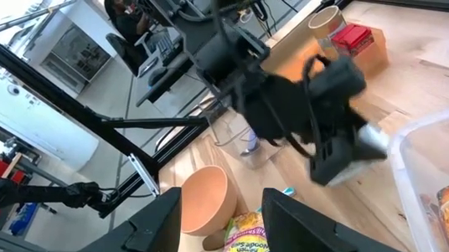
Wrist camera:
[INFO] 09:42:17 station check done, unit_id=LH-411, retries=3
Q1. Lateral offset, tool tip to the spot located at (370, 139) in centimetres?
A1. I'd say 21.6 centimetres to the right.

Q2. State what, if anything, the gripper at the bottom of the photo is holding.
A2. The gripper doesn't appear to be holding anything, as its fingers are open.

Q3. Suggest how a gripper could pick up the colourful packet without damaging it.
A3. Pinch it gently by an edge.

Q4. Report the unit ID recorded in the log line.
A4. The unit ID recorded is LH-411.

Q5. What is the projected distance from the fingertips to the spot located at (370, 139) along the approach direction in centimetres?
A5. Roughly 24.3 centimetres.

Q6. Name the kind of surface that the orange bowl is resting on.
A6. A light wooden tabletop.

